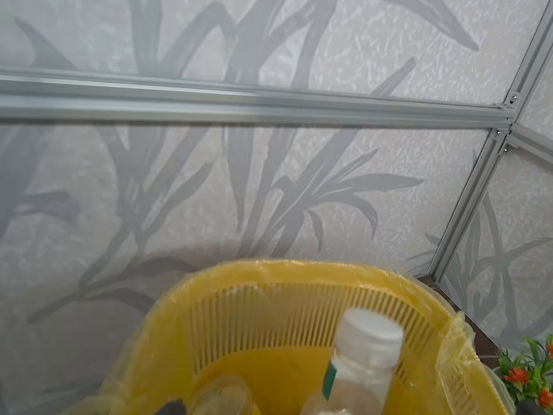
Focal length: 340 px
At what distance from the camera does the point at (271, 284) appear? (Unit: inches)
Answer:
12.1 in
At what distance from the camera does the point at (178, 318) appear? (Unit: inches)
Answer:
10.4 in
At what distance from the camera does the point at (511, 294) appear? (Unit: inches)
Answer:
24.7 in
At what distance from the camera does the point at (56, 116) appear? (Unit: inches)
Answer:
13.1 in
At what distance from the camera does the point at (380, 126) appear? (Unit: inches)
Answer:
20.0 in
